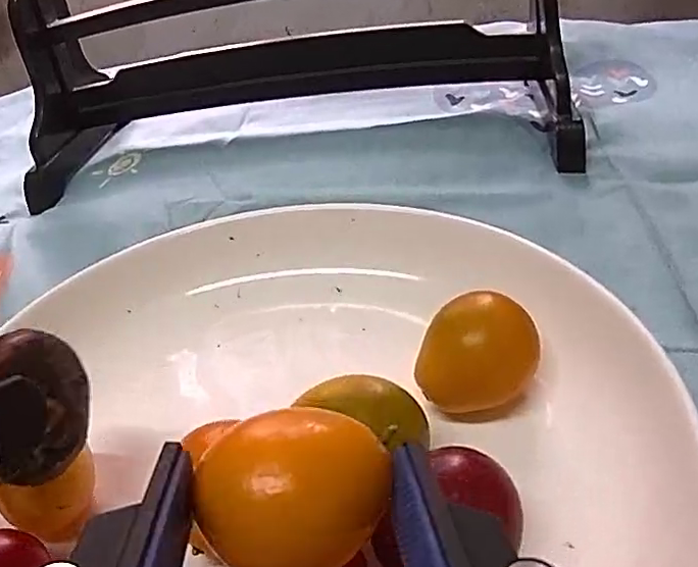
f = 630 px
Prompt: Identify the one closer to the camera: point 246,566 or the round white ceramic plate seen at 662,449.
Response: point 246,566

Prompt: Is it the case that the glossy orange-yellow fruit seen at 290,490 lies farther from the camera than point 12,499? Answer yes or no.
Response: no

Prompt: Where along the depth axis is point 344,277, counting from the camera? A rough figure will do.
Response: ~260 millimeters

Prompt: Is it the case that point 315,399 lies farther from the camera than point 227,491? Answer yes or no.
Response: yes

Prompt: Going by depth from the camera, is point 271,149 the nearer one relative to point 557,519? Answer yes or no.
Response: no

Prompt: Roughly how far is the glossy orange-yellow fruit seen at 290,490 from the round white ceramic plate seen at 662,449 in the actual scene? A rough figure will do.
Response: ~114 millimeters

